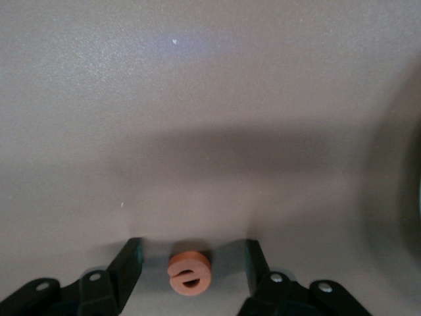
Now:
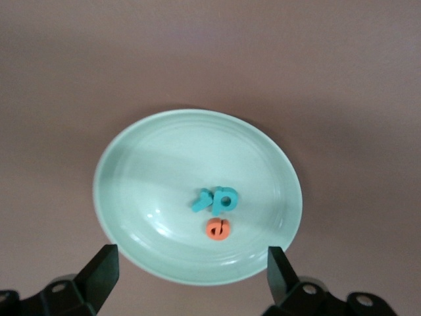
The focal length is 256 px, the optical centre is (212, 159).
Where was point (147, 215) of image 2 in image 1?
out of view
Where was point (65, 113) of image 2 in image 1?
[310, 98]
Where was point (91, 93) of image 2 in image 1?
[355, 42]
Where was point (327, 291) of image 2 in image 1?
on the gripper
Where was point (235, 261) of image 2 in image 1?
out of view
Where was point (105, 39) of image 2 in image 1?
out of view
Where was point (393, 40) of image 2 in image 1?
out of view
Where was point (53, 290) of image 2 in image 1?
on the gripper
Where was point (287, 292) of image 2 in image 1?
on the gripper
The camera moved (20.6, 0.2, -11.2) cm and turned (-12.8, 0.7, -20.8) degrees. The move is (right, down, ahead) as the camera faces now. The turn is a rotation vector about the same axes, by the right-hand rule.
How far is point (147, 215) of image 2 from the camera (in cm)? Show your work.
Same point in image 1: out of view, so can't triangulate
Estimated depth ~ 27.8 cm
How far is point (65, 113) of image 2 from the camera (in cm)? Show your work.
Same point in image 1: (310, 98)
Lens distortion: small
Corrected for the turn = (310, 98) rotated by (12.8, -0.7, 20.8) degrees = (340, 77)
Parallax in x = 340 - 65 = 275 px
Pixels from centre = 340 - 212 = 128 px
Depth = (focal length * move right - pixels from centre * move ahead) / parallax = (256 * 20.6 - 128 * (-11.2)) / 275 = (5273.6 - (-1433.6)) / 275 = 6707.2 / 275 = 24.4 cm
